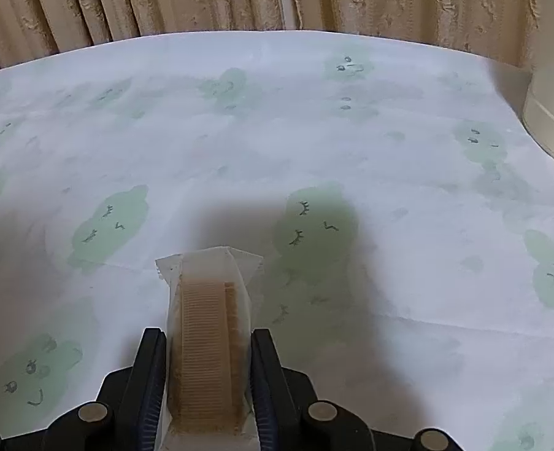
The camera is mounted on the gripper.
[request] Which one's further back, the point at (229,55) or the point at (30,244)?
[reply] The point at (229,55)
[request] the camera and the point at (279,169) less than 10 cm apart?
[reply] No
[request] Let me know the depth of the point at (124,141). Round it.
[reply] 28 cm
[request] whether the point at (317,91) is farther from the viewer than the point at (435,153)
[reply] Yes
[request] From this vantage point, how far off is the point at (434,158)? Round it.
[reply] 24 cm
